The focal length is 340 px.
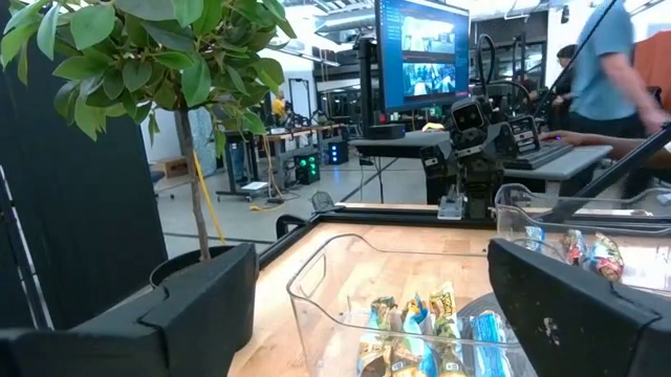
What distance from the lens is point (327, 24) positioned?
18.318 feet

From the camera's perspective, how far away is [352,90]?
225.59 inches

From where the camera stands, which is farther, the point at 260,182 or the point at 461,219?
the point at 260,182

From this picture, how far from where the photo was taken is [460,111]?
571mm

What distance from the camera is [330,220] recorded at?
841 mm

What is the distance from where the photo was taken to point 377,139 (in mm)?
1355

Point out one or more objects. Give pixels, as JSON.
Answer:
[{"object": "person", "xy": [619, 63]}]

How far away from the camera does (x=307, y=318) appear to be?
33.1 cm

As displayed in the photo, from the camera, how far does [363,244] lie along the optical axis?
2.254 feet

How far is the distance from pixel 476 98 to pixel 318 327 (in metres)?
0.442

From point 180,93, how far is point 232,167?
4.941 m

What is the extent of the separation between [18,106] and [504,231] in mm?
2034

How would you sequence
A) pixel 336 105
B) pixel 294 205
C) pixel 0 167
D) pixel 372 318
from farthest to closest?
pixel 336 105, pixel 294 205, pixel 0 167, pixel 372 318

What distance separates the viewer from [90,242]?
1848 millimetres

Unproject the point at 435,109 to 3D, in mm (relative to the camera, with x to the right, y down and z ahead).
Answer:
(441, -375, 1538)

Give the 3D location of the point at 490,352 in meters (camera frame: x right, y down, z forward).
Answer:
(0.148, 0.157, 0.329)

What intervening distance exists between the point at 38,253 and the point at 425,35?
200.7 centimetres
